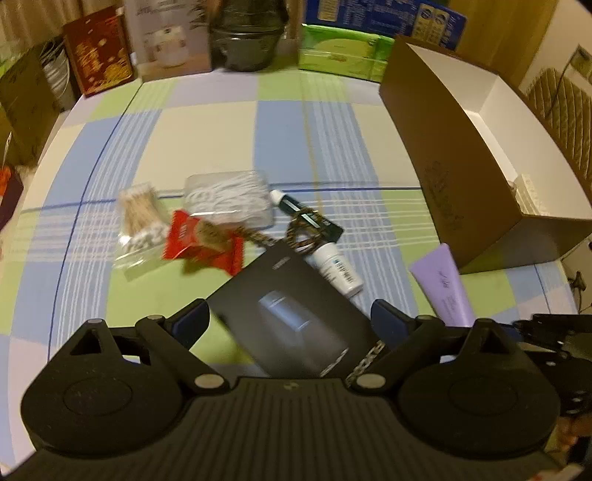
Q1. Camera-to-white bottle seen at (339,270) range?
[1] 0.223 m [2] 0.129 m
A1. [1]

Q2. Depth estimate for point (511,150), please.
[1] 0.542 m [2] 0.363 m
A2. [2]

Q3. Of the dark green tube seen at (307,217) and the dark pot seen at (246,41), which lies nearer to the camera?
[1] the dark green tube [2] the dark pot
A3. [1]

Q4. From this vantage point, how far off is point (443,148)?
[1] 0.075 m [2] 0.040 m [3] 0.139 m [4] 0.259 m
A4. [4]

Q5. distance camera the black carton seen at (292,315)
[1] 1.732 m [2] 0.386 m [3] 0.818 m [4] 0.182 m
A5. [4]

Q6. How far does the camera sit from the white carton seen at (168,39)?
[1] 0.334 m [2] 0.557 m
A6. [1]

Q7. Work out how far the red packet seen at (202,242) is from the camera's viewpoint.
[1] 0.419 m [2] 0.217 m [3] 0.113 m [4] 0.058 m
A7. [2]

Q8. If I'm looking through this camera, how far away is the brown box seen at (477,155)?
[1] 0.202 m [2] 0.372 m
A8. [1]

